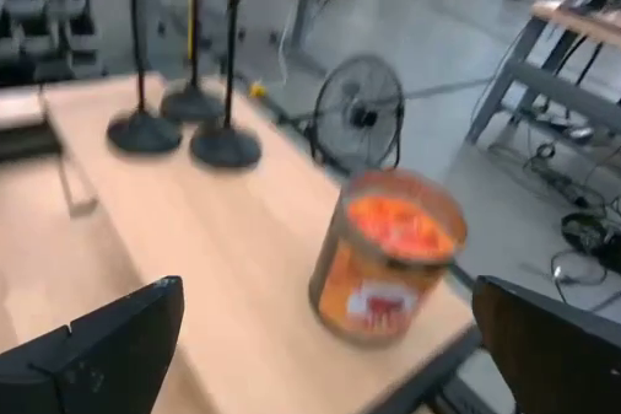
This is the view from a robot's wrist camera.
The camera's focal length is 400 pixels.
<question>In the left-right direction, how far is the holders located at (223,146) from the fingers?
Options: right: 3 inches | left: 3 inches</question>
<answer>left: 3 inches</answer>
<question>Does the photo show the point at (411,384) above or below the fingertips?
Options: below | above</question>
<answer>below</answer>
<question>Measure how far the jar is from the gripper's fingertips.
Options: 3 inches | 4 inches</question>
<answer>4 inches</answer>
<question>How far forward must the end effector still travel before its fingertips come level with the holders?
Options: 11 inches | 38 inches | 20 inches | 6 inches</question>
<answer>11 inches</answer>
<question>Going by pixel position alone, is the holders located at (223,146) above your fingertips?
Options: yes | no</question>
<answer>yes</answer>
